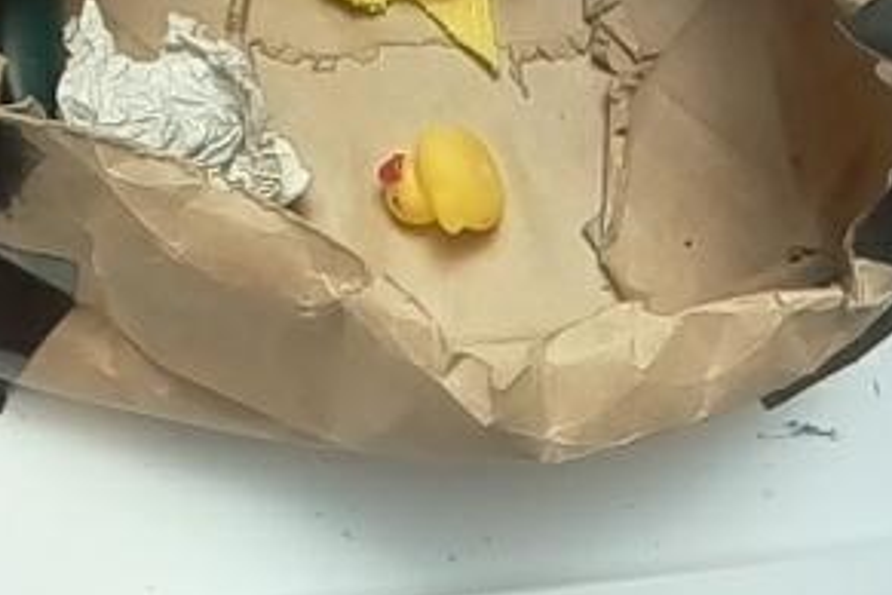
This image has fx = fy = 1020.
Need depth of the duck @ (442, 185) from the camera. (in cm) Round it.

27 cm

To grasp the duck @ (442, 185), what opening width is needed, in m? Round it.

0.03 m

